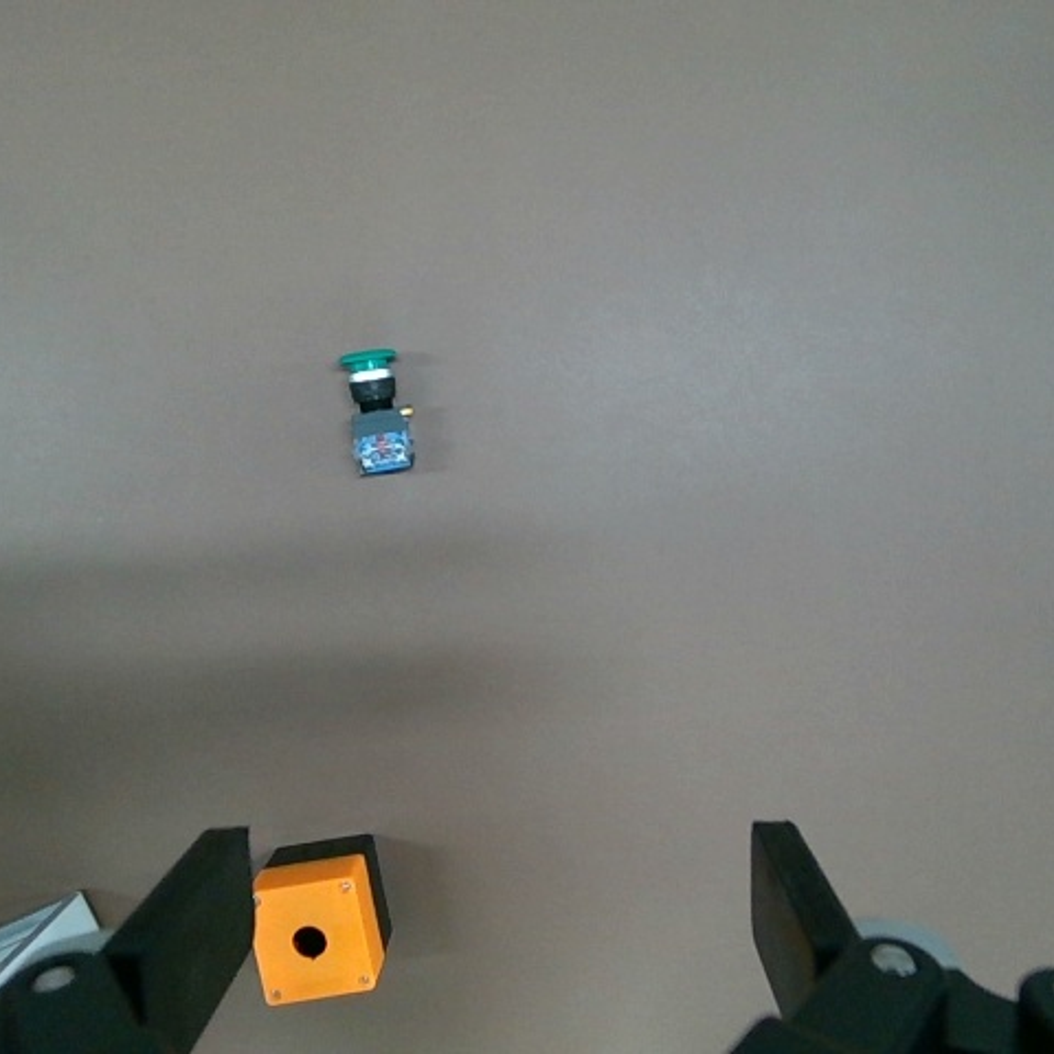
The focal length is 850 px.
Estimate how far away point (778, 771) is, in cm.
59.6
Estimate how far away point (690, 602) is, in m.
0.583
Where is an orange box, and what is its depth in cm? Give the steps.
Position in the image: (321, 905)
Endpoints: (307, 843), (331, 995)
Size in pixels = √((331 − 307)² + (995 − 843)²) = 154 px
Actual size ≈ 9.9 cm
Distance from the camera = focal length × actual size / size in pixels = 850 × 9.9 / 154 = 54.6 cm
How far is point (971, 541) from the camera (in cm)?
57.9
